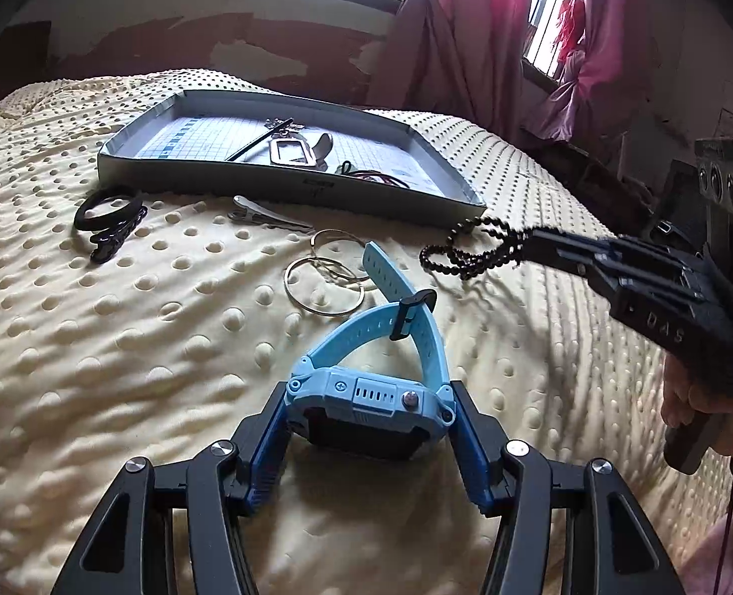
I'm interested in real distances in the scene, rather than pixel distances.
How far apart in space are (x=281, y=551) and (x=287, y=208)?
0.657ft

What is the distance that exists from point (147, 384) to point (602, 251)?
0.726 feet

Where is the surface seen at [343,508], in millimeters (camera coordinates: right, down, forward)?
(-8, 70, 86)

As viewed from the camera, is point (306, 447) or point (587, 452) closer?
point (306, 447)

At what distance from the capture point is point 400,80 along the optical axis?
2.983 ft

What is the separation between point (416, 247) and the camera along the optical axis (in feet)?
0.747

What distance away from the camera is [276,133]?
11.52 inches

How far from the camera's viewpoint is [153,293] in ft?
0.366

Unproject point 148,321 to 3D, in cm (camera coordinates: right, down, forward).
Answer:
(-8.9, 0.9, 10.3)

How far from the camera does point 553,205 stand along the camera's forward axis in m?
0.402

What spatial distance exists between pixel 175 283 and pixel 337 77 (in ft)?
3.728

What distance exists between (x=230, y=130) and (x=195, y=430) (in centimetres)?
32.6

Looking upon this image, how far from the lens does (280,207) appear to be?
206 mm

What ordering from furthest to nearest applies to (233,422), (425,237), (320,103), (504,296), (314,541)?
1. (320,103)
2. (425,237)
3. (504,296)
4. (233,422)
5. (314,541)

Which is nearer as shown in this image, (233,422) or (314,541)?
(314,541)

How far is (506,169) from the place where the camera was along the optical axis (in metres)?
0.473

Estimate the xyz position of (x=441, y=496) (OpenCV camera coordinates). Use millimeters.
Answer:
(28, 74, 95)

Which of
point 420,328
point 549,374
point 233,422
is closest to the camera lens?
point 233,422

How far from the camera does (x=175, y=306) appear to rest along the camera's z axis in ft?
0.376

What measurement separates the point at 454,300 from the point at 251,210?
13.8 centimetres

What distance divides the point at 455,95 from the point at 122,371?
4.230 ft

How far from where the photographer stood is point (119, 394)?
82 millimetres

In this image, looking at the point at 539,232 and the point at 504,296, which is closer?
the point at 539,232
